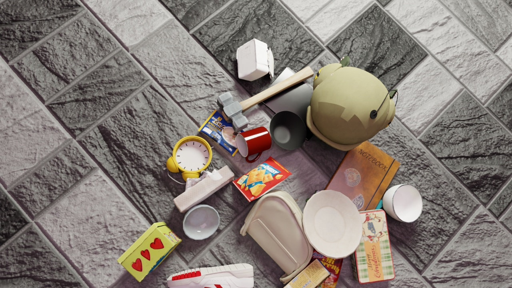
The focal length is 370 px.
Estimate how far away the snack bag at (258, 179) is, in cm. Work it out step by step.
Opposite edges: (241, 193), (282, 165)
Real size ≈ 14.4 cm
Size in the image = √((282 - 241)² + (193 - 165)²) = 50 px
Distance from the camera = focal length × real size / size in the image = 370 × 14.4 / 50 = 106.6 cm
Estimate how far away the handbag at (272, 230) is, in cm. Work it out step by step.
Opposite edges: (254, 203), (307, 265)
Real size ≈ 23.5 cm
Size in the image = √((307 - 254)² + (265 - 203)²) = 82 px
Distance from the camera = focal length × real size / size in the image = 370 × 23.5 / 82 = 106.0 cm
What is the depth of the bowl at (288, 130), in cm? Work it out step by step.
Opposite edges: (288, 111), (288, 149)
Real size ≈ 12.0 cm
Size in the image = 149 - 111 = 38 px
Distance from the camera = focal length × real size / size in the image = 370 × 12.0 / 38 = 116.8 cm
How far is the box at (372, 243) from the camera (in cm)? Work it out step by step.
Opposite edges: (364, 211), (375, 282)
Real size ≈ 21.2 cm
Size in the image = √((375 - 364)² + (282 - 211)²) = 72 px
Distance from the camera = focal length × real size / size in the image = 370 × 21.2 / 72 = 108.9 cm
